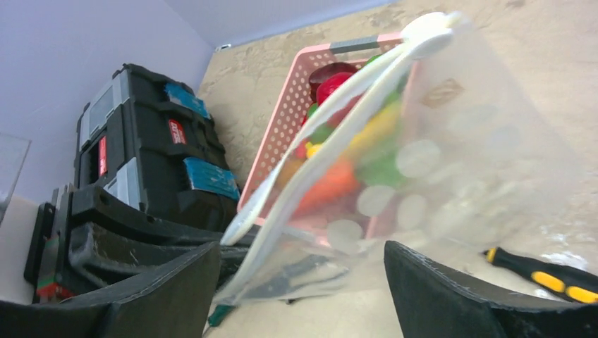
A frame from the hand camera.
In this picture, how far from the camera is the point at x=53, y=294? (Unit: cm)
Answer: ~12.8 centimeters.
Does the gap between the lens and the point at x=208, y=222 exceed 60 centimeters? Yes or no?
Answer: No.
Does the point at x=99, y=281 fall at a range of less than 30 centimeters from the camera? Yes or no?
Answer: Yes.
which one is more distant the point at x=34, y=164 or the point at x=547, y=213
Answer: The point at x=34, y=164.
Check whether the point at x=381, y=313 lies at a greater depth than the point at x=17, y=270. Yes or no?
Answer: Yes.
